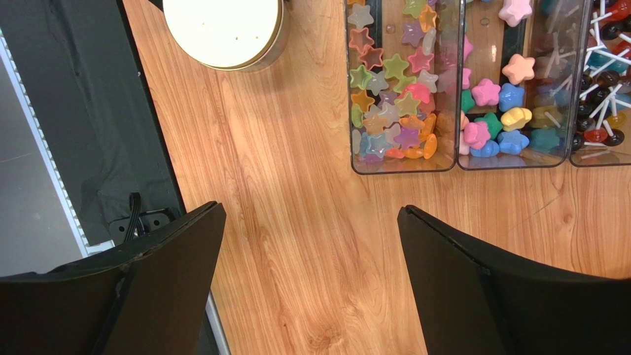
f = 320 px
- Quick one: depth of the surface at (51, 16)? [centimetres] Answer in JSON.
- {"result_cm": 29.0}
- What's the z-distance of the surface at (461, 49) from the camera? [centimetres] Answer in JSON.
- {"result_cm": 21.7}
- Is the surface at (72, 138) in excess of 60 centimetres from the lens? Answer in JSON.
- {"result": false}
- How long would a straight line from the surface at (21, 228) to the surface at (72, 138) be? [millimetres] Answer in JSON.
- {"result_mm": 128}
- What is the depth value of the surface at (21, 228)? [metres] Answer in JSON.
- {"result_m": 0.347}
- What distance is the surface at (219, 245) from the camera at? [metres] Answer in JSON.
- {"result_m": 0.146}
